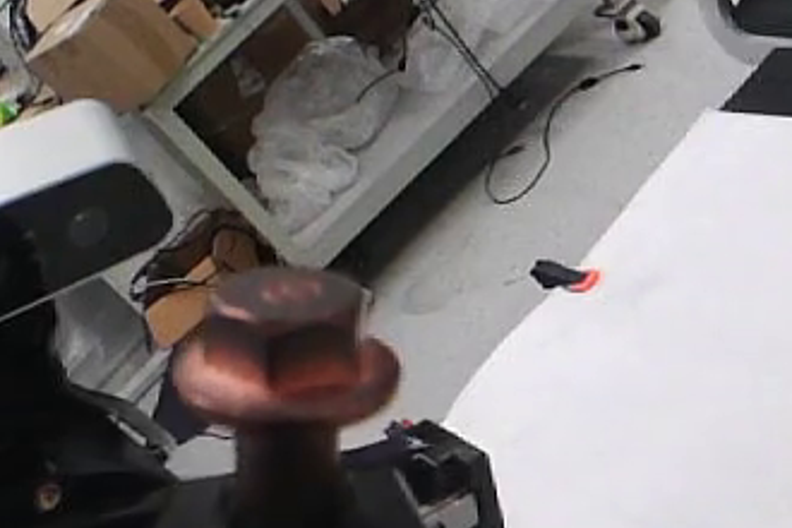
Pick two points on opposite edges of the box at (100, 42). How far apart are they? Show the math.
Actual size: about 21.6 cm
Endpoints: (72, 13), (153, 95)
Apparent size = sqrt((153 - 72)^2 + (95 - 13)^2) = 115 px
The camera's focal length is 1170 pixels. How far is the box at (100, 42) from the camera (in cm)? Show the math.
Depth = focal length * actual size / apparent size = 1170 * 21.6 / 115 = 219.8 cm
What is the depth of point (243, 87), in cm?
280.4
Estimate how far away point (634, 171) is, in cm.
219.7
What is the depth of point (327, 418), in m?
0.10
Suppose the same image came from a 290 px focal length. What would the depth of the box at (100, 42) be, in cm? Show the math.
Depth = focal length * actual size / apparent size = 290 * 21.6 / 115 = 54.5 cm
